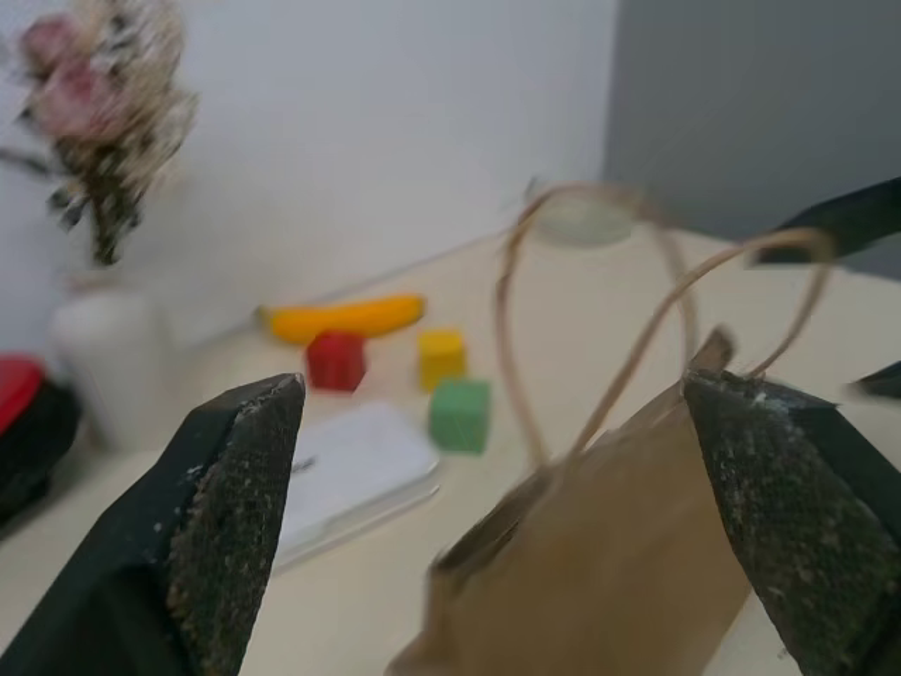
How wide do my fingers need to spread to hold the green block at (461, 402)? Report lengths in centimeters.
Best guess: 4.5 centimeters.
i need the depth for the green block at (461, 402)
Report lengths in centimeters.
That's 41.3 centimeters.
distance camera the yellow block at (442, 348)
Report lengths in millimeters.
I'd say 480 millimeters.
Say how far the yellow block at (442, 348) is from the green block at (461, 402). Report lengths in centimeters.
Roughly 7.9 centimeters.
